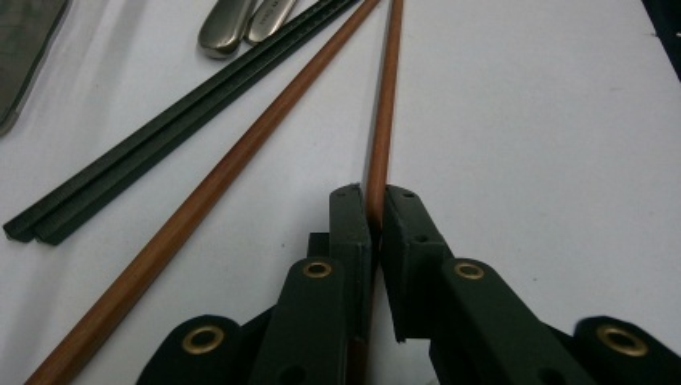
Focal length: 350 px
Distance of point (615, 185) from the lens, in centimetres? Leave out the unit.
12.4
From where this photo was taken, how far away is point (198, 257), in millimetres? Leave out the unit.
105
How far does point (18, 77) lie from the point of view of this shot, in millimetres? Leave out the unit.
120
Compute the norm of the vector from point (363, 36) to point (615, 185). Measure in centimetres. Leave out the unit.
11.1
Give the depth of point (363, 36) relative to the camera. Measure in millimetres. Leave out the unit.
146
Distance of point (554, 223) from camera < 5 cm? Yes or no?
No.
